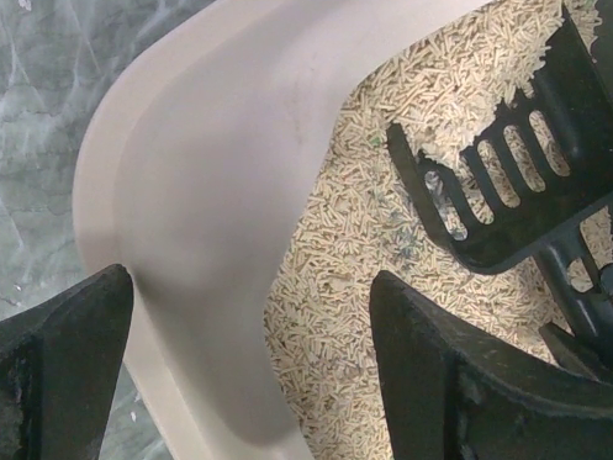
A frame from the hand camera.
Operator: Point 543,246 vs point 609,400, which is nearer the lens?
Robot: point 609,400
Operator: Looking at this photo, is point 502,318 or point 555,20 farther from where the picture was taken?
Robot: point 502,318
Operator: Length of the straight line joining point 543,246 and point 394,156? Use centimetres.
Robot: about 7.7 cm
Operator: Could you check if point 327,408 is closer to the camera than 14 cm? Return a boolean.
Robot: false
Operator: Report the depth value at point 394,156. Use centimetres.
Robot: about 22.7 cm
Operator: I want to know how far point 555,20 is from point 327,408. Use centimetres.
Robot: about 20.8 cm
